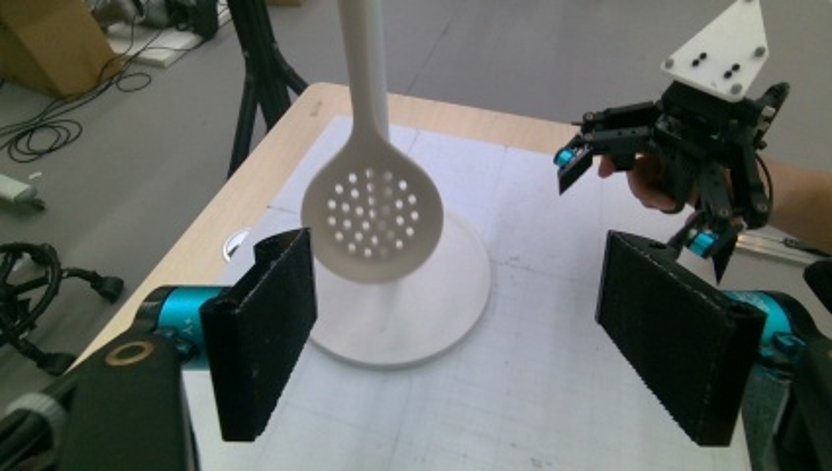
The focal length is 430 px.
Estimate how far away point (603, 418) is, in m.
0.357
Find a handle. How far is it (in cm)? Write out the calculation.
Pixel: (367, 50)
Opposite edges: (347, 71), (383, 69)
Size in pixels = sqrt((383 - 347)**2 + (71 - 69)**2) = 36 px
Real size ~ 2.2 cm
Distance from the camera = focal length * real size / size in pixels = 430 * 2.2 / 36 = 26.3 cm
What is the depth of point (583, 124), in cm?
36.8
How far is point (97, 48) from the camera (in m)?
1.753
